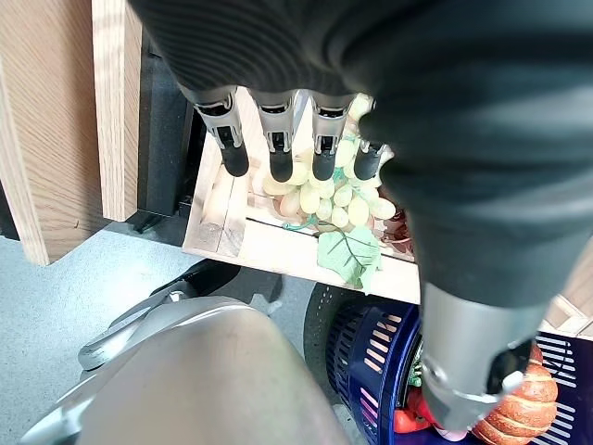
Prompt: Relative to the spot at (196, 34), how far back does the spot at (152, 277) sit?
a: 38.0 inches
b: 20.5 inches
c: 70.4 inches
Response: b

Prompt: Based on this photo, what's the distance between the spot at (425, 182) and the spot at (440, 306)?
a: 2.0 inches
b: 1.2 inches
c: 0.7 inches
Response: b

Prompt: how far the spot at (232, 61) from the spot at (386, 273)
a: 9.2 inches
b: 6.5 inches
Response: a

Prompt: The spot at (425, 182) closer than the spot at (81, 144)?
a: Yes
b: No
Response: a

